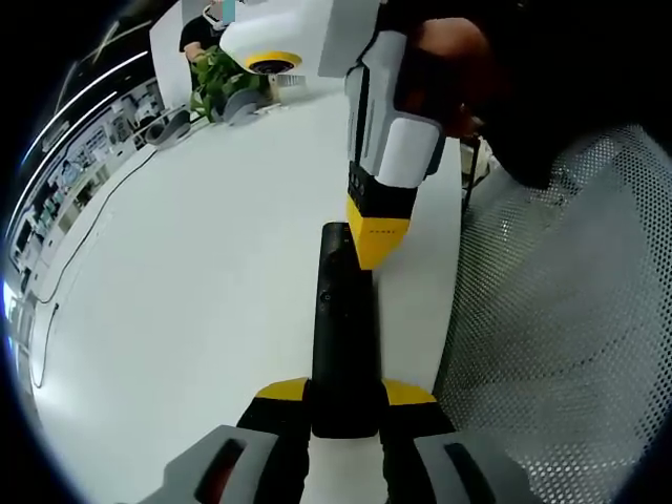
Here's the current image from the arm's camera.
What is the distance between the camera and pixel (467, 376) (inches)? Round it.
5 in
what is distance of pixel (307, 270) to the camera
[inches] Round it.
7 in
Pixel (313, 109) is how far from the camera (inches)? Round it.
16 in
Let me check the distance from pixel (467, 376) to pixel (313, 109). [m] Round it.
0.54 m
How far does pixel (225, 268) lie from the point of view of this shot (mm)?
170 mm
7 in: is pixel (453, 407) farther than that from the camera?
Nope
